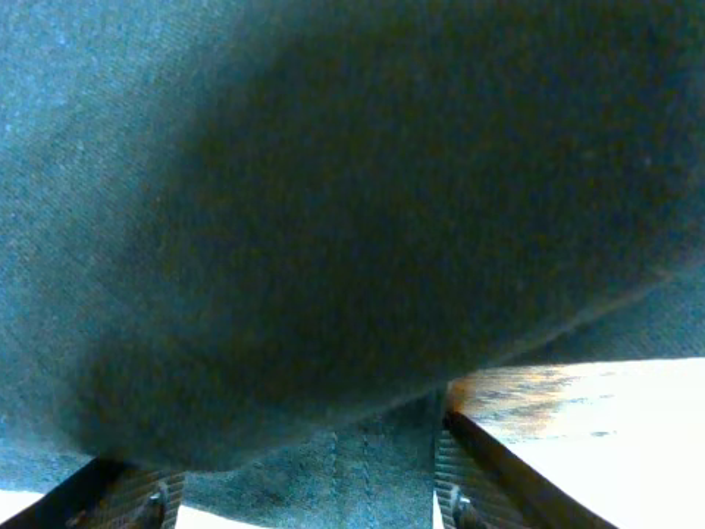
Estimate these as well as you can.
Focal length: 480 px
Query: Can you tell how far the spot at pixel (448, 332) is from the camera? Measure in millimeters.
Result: The spot at pixel (448, 332) sits about 82 mm away.
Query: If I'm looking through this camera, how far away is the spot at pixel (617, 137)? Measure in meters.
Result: That's 0.076 m.
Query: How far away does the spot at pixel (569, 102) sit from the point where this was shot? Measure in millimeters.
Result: I'd estimate 75 mm.
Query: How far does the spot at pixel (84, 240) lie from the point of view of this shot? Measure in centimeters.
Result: 8.4 cm or so.
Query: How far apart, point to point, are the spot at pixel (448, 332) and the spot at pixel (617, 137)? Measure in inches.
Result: I get 1.6 in.
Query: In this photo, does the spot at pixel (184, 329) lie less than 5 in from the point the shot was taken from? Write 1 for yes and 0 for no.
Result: 1
